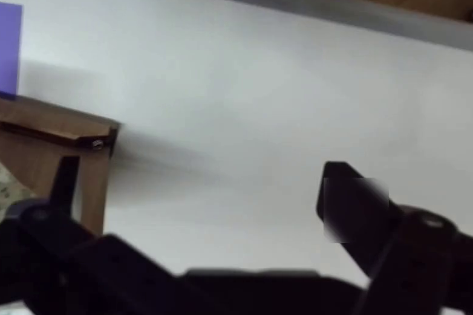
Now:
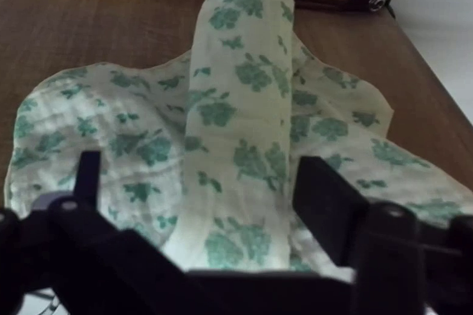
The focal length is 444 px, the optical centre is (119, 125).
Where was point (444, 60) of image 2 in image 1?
[158, 186]
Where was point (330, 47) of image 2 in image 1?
[46, 173]
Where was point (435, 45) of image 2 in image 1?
[151, 175]
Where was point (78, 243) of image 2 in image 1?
on the gripper
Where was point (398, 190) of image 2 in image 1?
out of view
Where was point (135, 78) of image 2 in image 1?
out of view
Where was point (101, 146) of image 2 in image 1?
out of view
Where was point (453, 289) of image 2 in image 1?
on the gripper
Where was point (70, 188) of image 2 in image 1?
out of view
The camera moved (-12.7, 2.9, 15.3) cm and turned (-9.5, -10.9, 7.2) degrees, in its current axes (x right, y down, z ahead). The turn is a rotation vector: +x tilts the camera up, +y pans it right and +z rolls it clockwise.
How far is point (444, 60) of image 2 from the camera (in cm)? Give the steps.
In image 1: (158, 186)
Lens distortion: small
Corrected for the turn = (158, 186) rotated by (9.5, 10.9, -7.2) degrees = (248, 102)
Disparity in x = 248 - 444 = -196 px
Pixels from centre = 248 - 119 = 129 px
Depth = (focal length * move right - pixels from centre * move ahead) / disparity = (444 * (-12.7) - 129 * 15.3) / (-196) = (-5638.8 - 1973.7) / (-196) = -7612.5 / (-196) = 38.8 cm
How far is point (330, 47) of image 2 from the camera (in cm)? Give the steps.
In image 1: (46, 173)
Lens distortion: small
Corrected for the turn = (46, 173) rotated by (9.5, 10.9, -7.2) degrees = (133, 102)
Disparity in x = 133 - 330 = -197 px
Pixels from centre = 133 - 119 = 14 px
Depth = (focal length * move right - pixels from centre * move ahead) / disparity = (444 * (-12.7) - 14 * 15.3) / (-197) = (-5638.8 - 214.2) / (-197) = -5853 / (-197) = 29.7 cm
